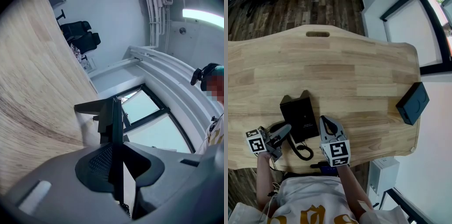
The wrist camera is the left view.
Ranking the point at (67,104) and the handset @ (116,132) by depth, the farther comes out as the point at (67,104).
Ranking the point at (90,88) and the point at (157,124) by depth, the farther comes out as the point at (157,124).
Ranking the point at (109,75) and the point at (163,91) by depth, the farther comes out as the point at (109,75).
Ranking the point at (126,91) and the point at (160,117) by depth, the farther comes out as the point at (126,91).
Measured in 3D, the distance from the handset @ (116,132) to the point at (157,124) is 132.9 cm.
